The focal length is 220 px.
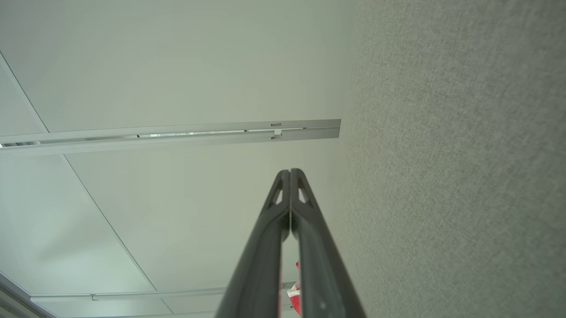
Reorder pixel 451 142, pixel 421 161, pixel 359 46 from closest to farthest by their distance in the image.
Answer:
pixel 451 142, pixel 421 161, pixel 359 46

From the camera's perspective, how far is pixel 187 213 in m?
0.904

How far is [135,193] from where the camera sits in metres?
0.827

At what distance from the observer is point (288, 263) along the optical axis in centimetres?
110.9

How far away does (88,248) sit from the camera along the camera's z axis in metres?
0.980

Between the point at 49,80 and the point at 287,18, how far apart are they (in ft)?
2.312

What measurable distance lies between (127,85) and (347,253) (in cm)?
72.9

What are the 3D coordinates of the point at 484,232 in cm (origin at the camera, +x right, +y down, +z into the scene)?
(12.3, 4.5, 12.8)

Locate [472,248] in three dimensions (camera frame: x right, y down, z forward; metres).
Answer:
(0.123, 0.058, 0.137)

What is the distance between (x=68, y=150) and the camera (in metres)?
0.697

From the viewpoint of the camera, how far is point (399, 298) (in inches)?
8.57

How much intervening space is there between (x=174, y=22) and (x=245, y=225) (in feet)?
2.552

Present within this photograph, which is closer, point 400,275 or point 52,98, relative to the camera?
point 400,275

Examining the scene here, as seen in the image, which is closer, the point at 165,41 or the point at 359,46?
the point at 359,46

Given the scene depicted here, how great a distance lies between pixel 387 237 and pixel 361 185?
8.3 cm

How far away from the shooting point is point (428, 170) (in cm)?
17.2

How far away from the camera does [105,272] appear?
42.90 inches

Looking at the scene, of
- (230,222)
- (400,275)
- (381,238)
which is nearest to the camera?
(400,275)

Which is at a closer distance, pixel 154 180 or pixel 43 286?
pixel 154 180

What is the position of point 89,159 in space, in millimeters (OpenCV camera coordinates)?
(-666, 2, 737)

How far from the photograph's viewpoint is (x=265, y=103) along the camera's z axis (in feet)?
2.257

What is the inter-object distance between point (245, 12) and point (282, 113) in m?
0.295

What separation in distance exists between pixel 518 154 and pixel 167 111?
0.765 meters
